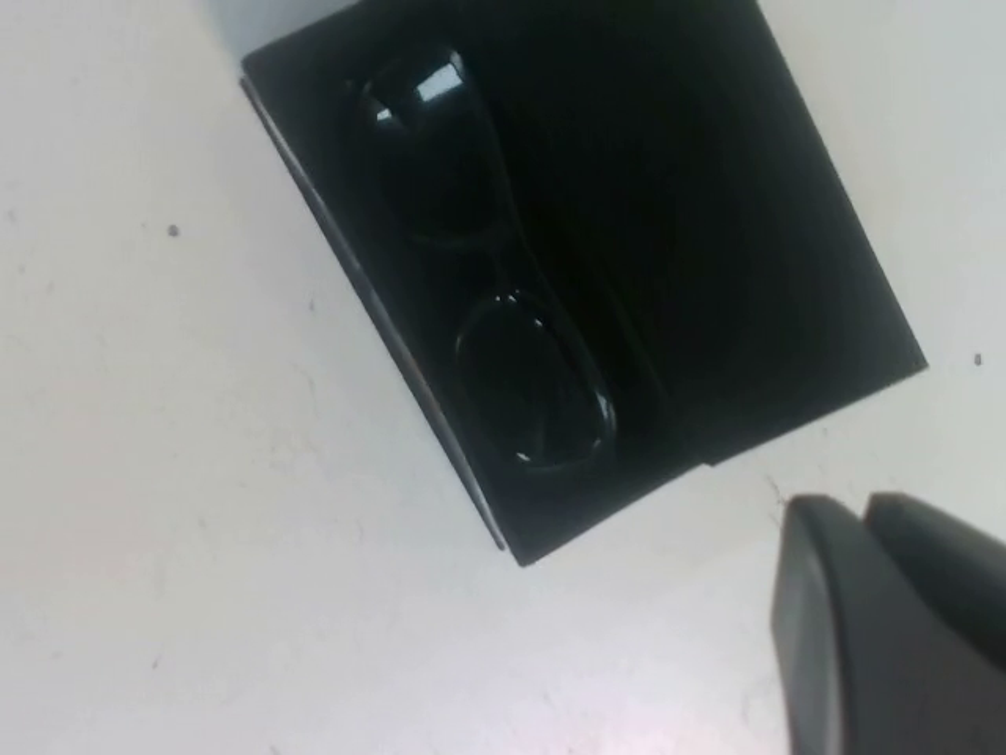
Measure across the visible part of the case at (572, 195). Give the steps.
Actual size ≈ 13.9 cm
Opposite edges: (361, 300), (795, 85)
Size in pixels = √((795 - 361)² + (300 - 85)²) = 484 px
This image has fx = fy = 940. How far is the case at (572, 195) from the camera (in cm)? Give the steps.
Depth = focal length · actual size / size in pixels = 940 · 13.9 / 484 = 27.0 cm
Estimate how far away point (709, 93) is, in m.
0.267
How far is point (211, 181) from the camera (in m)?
0.294
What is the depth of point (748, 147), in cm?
26.7
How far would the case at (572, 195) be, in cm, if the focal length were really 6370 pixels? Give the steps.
Depth = focal length · actual size / size in pixels = 6370 · 13.9 / 484 = 182.9 cm
